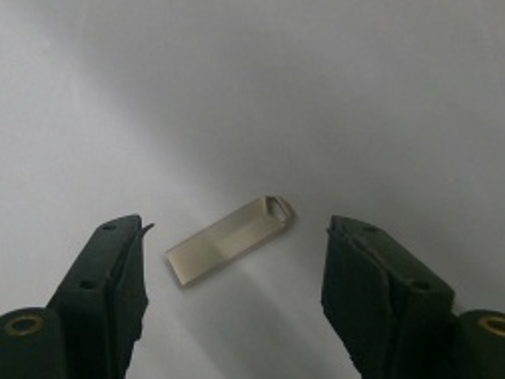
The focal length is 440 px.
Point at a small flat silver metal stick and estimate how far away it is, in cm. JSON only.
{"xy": [232, 240], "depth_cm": 13.2}
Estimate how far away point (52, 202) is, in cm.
14.7
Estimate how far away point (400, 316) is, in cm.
7.3
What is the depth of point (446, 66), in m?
0.138
